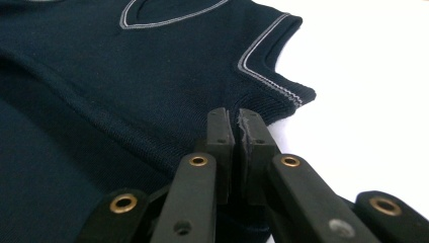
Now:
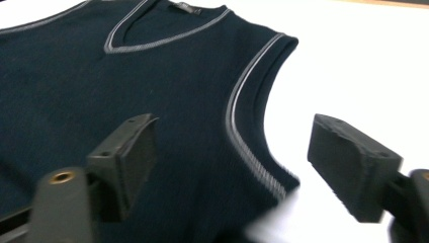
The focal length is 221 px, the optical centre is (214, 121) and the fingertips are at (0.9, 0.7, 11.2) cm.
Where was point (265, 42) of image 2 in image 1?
[272, 21]
